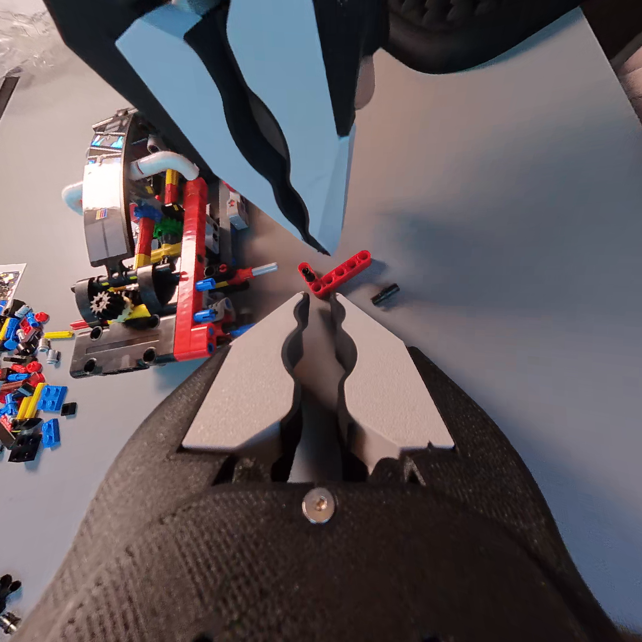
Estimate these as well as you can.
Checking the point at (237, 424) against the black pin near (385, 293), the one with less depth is the point at (237, 424).
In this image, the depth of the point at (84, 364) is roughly 12.6 cm.
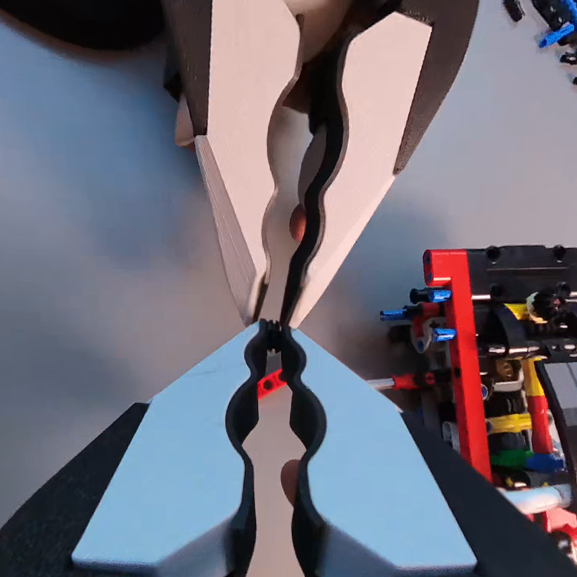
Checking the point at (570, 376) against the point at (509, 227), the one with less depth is the point at (570, 376).
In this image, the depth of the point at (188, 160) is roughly 21.6 cm.
